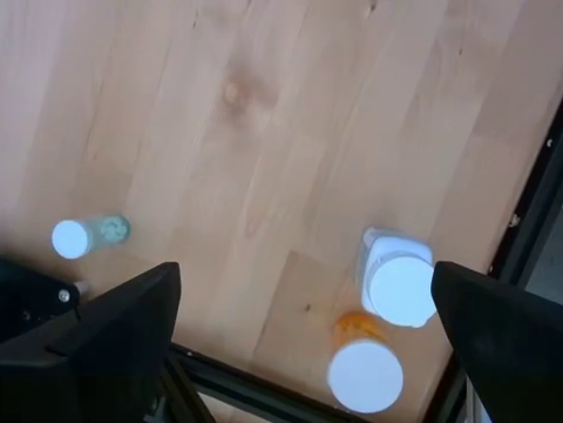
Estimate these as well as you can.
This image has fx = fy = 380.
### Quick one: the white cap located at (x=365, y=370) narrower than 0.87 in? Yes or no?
No.

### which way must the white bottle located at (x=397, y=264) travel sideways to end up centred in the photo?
Left.

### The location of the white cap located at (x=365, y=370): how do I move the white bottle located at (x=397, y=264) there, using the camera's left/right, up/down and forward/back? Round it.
Left by 0 in / down by 3 in / forward by 1 in.

